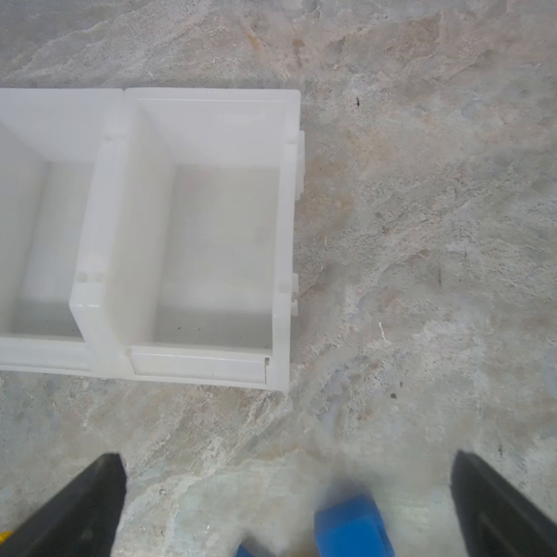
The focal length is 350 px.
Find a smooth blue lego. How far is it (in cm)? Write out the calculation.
Pixel: (351, 534)
Endpoints: (320, 555), (385, 531)
Size in pixels = √((385 − 320)² + (555 − 531)²) = 69 px
Real size ≈ 4.2 cm
Depth = focal length × real size / size in pixels = 350 × 4.2 / 69 = 21.3 cm
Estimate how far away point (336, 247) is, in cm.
28.5
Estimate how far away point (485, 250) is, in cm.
27.7
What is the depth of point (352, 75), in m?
0.322
